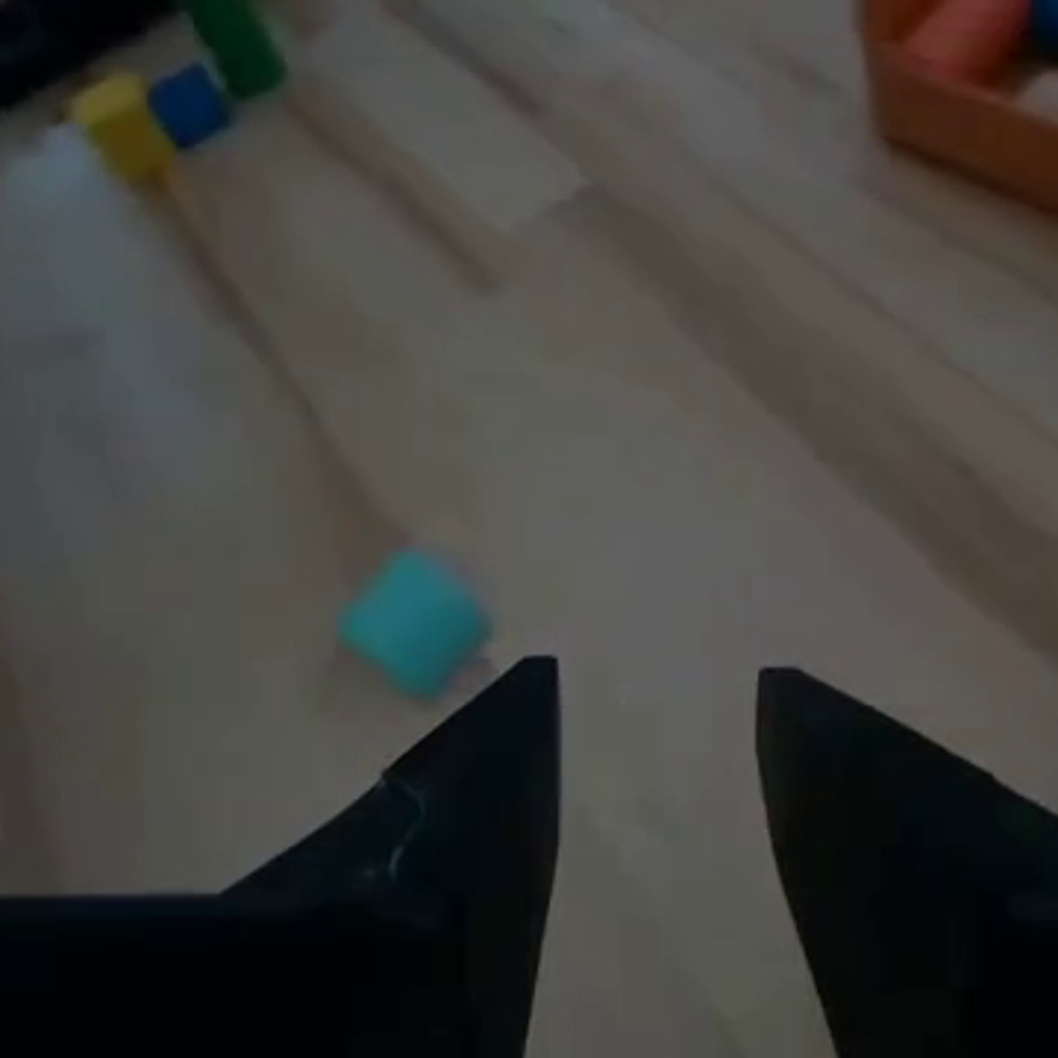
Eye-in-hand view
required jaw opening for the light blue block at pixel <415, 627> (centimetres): 3
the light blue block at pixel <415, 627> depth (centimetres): 26
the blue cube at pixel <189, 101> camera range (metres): 0.44
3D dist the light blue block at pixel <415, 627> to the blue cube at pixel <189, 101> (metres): 0.32
